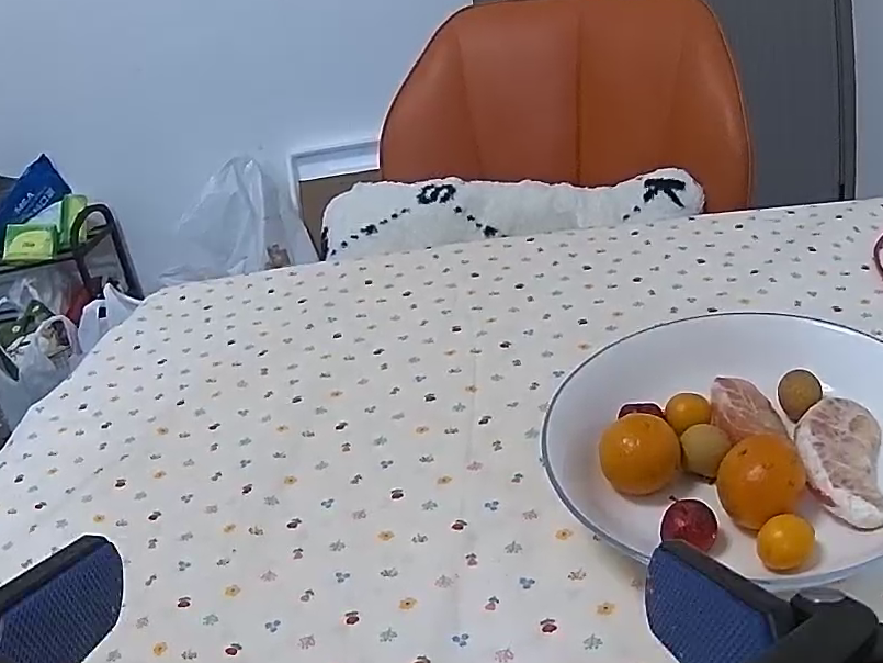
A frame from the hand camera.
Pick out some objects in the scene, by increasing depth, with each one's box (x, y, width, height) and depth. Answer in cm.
- orange fruit: [756, 514, 59, 59]; 30.4 cm
- orange fruit: [716, 432, 89, 99]; 32.3 cm
- orange fruit: [599, 413, 82, 83]; 36.2 cm
- peeled pomelo segment: [710, 377, 79, 65]; 38.2 cm
- orange fruit: [665, 392, 47, 43]; 39.2 cm
- white plastic bag: [77, 282, 64, 74]; 165.8 cm
- white plastic bag: [161, 155, 156, 130]; 178.1 cm

